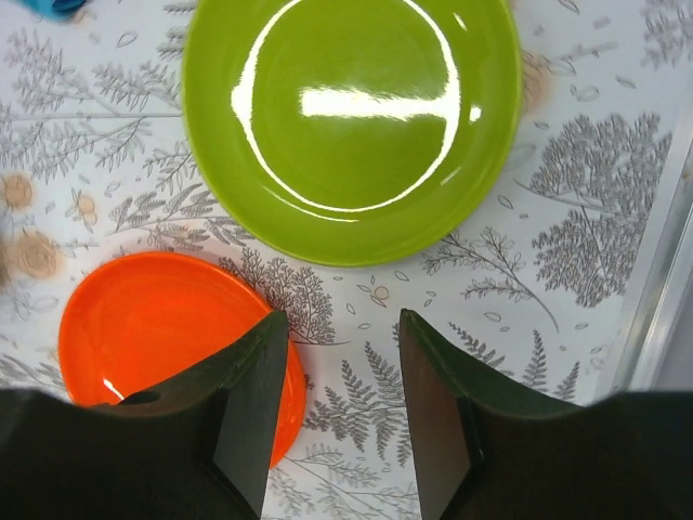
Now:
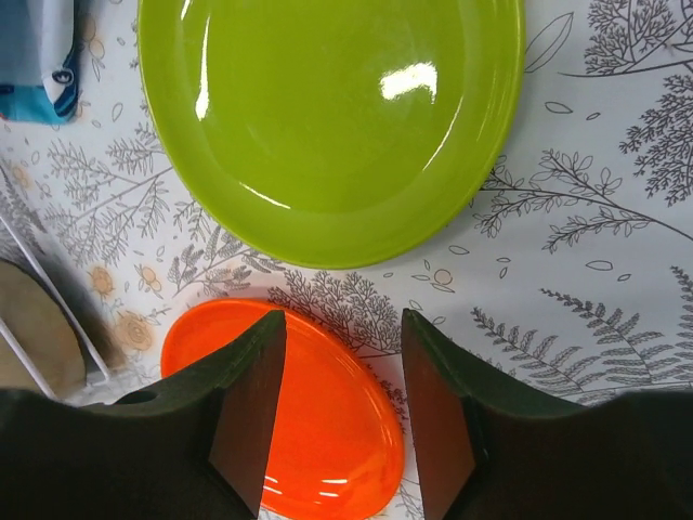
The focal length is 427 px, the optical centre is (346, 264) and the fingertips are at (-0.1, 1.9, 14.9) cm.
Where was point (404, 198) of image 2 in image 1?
[382, 224]
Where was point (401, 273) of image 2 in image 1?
[349, 280]
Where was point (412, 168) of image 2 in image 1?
[398, 203]
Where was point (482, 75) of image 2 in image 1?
[475, 160]
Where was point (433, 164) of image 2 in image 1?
[418, 206]
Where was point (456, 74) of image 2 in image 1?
[461, 150]
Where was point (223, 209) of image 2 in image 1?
[219, 178]
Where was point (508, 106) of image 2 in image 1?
[486, 187]
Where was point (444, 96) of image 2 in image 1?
[447, 161]
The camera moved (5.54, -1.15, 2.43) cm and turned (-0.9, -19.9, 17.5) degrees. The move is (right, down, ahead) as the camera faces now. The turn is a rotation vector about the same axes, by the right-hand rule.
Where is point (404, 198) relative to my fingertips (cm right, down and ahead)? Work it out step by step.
In image 1: (382, 224)
Lens distortion: small
Corrected for the turn = (382, 224) rotated by (0.9, 19.9, -17.5) degrees = (523, 179)
Disparity in x = 523 - 404 = 119 px
Pixels from centre = 523 - 346 = 177 px
Depth = (focal length · move right - pixels from centre · move ahead) / disparity = (427 · 5.54 - 177 · 2.43) / 119 = (2365.58 - 430.11) / 119 = 1935.47 / 119 = 16.3 cm
Right of the camera = (x - centre x) · depth / focal length = (404 - 346) · 16.3 / 427 = 2.2 cm
Down from the camera = (y - centre y) · depth / focal length = (198 - 264) · 16.3 / 427 = -2.5 cm
From the fingertips = (right, down, depth) - fingertips = (2.2, -2.5, 16.3) - (-0.1, 1.9, 14.9) = (2.3, -4.4, 1.4) cm
Between the fingers? no
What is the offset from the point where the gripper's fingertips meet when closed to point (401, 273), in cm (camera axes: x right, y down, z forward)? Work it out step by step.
In image 1: (349, 280)
Lens distortion: small
Corrected for the turn = (349, 280) rotated by (0.9, 19.9, -17.5) degrees = (506, 249)
Disparity in x = 506 - 401 = 105 px
Pixels from centre = 506 - 346 = 160 px
Depth = (focal length · move right - pixels from centre · move ahead) / disparity = (427 · 5.54 - 160 · 2.43) / 105 = (2365.58 - 388.8) / 105 = 1976.78 / 105 = 18.8 cm
Right of the camera = (x - centre x) · depth / focal length = (401 - 346) · 18.8 / 427 = 2.4 cm
Down from the camera = (y - centre y) · depth / focal length = (273 - 264) · 18.8 / 427 = 0.4 cm
From the fingertips = (right, down, depth) - fingertips = (2.4, 0.4, 18.8) - (-0.1, 1.9, 14.9) = (2.5, -1.5, 3.9) cm
Between the fingers? no
